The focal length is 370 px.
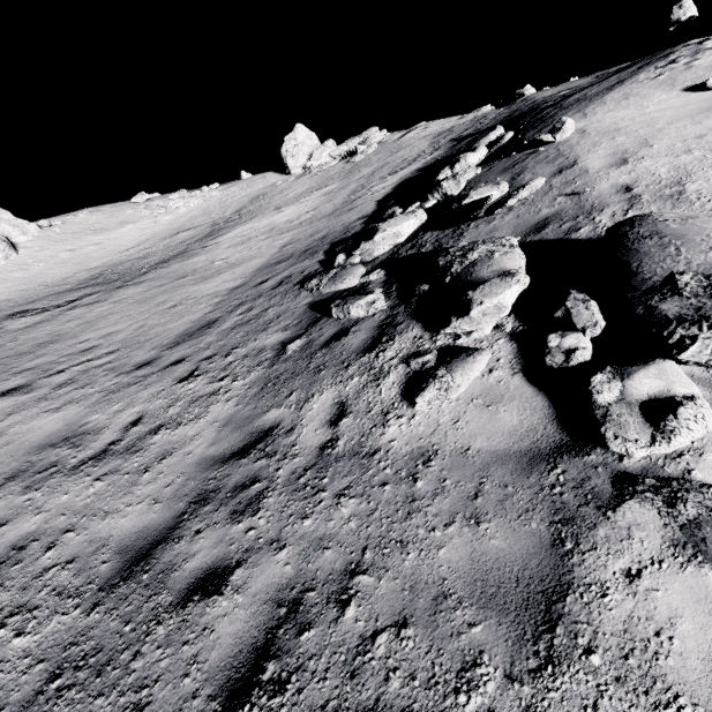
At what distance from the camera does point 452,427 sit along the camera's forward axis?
423 centimetres

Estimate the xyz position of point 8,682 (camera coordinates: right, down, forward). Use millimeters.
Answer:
(-3206, 3012, 3406)

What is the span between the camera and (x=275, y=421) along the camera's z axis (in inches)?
214

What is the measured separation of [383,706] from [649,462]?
9.42ft

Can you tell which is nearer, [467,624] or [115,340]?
[467,624]

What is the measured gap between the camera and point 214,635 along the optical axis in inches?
125

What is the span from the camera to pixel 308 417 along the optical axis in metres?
5.23

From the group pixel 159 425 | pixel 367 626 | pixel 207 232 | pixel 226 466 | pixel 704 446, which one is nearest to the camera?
pixel 367 626

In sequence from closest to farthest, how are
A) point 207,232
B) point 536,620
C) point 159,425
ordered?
point 536,620 < point 159,425 < point 207,232

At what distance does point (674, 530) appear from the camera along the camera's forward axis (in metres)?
2.73

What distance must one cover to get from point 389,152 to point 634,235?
1933cm

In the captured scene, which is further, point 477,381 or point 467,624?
point 477,381

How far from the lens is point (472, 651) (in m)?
2.49

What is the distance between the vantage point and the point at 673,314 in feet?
11.9

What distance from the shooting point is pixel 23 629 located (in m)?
3.82

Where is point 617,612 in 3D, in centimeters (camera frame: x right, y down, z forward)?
(175, 171, 244)

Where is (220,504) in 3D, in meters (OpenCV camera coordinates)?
(-1.65, 1.82, 4.51)

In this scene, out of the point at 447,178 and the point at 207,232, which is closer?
the point at 447,178

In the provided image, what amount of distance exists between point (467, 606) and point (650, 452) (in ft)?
6.71

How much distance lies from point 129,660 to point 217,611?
0.81m

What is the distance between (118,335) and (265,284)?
4811 mm

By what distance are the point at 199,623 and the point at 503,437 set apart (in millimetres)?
3403

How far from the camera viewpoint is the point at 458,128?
18395mm
